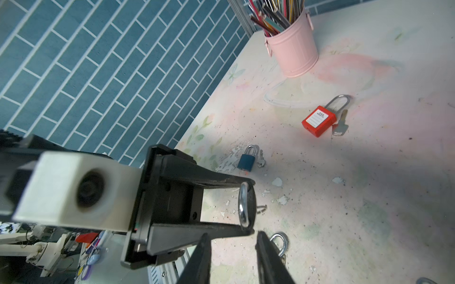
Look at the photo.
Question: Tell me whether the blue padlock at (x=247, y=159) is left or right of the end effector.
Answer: Right.

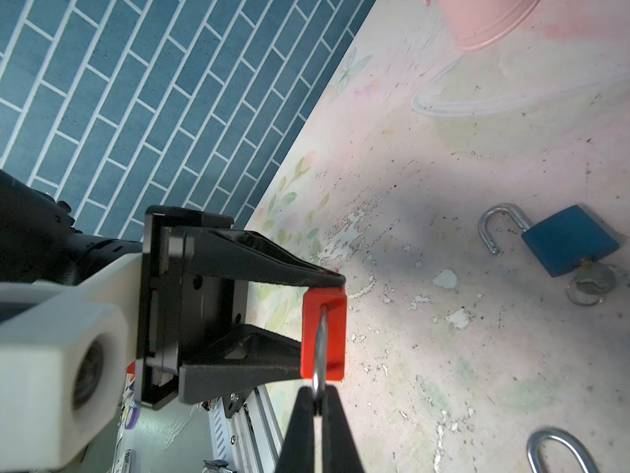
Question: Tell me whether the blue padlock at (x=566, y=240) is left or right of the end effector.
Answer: Right.

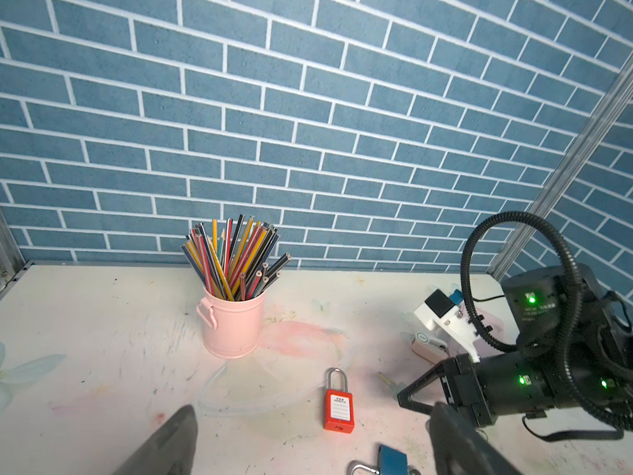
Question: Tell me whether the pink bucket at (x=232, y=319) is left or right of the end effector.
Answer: Left.

